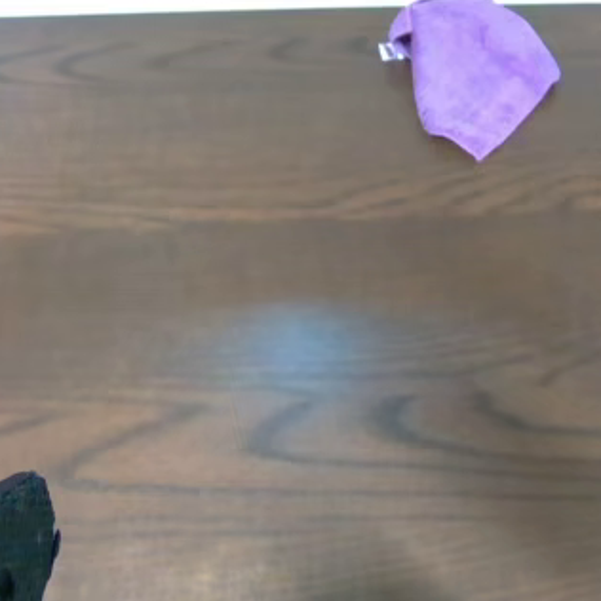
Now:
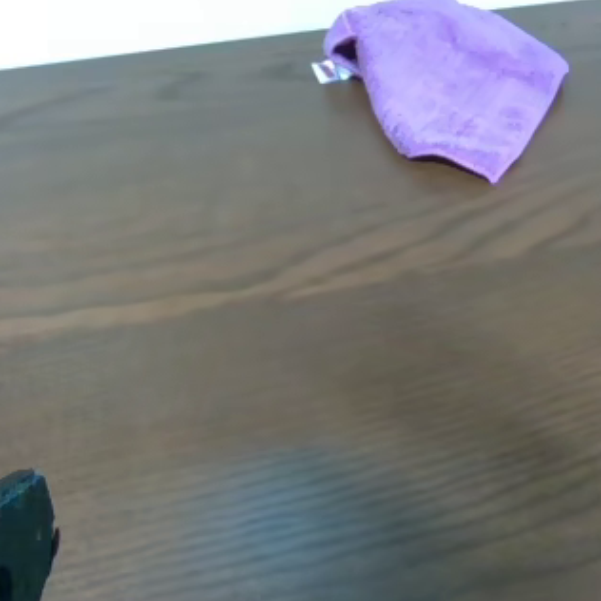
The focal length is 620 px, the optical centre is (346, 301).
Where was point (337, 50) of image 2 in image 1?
[398, 39]
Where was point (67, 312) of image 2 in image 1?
[213, 209]
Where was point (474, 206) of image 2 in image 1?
[462, 175]
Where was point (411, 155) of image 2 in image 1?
[430, 133]
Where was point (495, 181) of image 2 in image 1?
[479, 160]
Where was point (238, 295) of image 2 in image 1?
[310, 213]
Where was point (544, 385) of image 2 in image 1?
[468, 291]
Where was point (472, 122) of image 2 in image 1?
[478, 112]
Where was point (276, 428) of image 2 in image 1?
[323, 290]
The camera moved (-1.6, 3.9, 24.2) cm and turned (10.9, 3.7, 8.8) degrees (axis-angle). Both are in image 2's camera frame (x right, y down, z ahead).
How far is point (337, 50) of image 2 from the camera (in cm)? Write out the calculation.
Same point in image 1: (398, 39)
Lens distortion: small
With the camera's turn undone = (398, 39) rotated by (-10.9, -3.7, -8.8) degrees = (327, 167)
Shift in y = 167 - 50 = 117 px
Pixels from centre = 167 - 301 = -134 px
Depth = (focal length * move down - pixels from centre * move ahead) / shift = (620 * 3.9 - (-134) * 24.2) / 117 = (2418 - (-3242.8)) / 117 = 5660.8 / 117 = 48.4 cm
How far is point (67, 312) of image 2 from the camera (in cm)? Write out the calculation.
Same point in image 1: (213, 209)
Lens distortion: small
With the camera's turn undone = (213, 209) rotated by (-10.9, -3.7, -8.8) degrees = (168, 351)
Shift in x = 168 - 67 = 101 px
Pixels from centre = 168 - 346 = -178 px
Depth = (focal length * move right - pixels from centre * move ahead) / shift = (620 * (-1.6) - (-178) * 24.2) / 101 = (-992 - (-4307.6)) / 101 = 3315.6 / 101 = 32.8 cm
